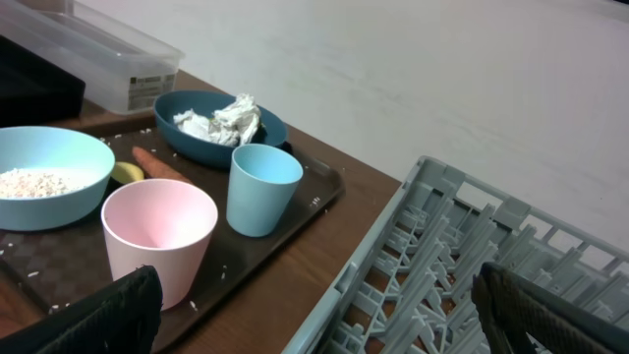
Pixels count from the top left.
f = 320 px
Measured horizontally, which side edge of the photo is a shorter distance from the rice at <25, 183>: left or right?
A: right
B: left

B: left

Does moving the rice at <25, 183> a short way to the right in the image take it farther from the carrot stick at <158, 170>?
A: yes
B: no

B: no

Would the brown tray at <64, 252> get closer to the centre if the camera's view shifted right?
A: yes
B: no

B: no

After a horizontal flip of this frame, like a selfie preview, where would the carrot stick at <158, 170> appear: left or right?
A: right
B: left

A: right

